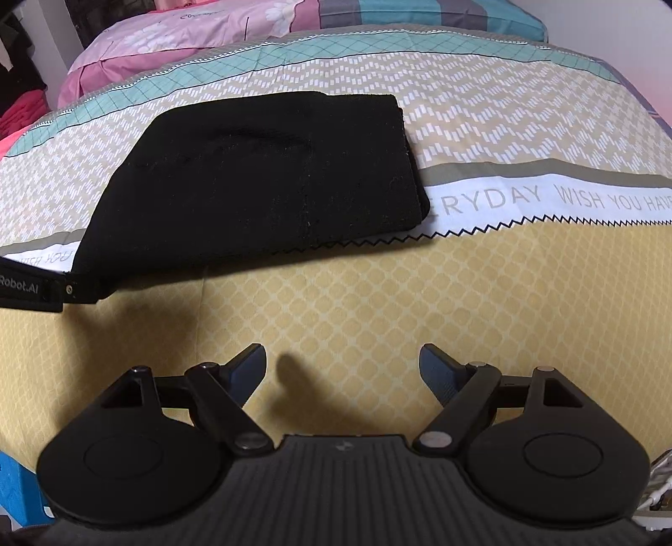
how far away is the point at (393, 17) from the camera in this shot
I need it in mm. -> Seen from the camera, the point at (393, 17) lies at a depth of 675 millimetres.
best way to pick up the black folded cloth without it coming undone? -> pinch all layers together at a folded edge
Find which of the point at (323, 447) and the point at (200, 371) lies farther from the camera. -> Comparing the point at (200, 371) and the point at (323, 447), the more distant object is the point at (200, 371).
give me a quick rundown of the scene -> A folded black cloth lies on a patterned fabric surface with beige, white, grey and teal bands. A black two-sided gripper is in the foreground, and part of another black arm labelled RobotAI reaches in from the left. Pink, purple and blue bedding is visible at the back.
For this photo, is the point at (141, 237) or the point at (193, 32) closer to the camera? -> Between the point at (193, 32) and the point at (141, 237), the nearer to the camera turns out to be the point at (141, 237).
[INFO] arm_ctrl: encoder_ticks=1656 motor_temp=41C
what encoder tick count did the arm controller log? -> 1656 ticks
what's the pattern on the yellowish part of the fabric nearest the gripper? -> pale lattice of small diamond-like shapes
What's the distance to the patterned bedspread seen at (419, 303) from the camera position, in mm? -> From where the picture was taken, the patterned bedspread seen at (419, 303) is about 186 millimetres away.
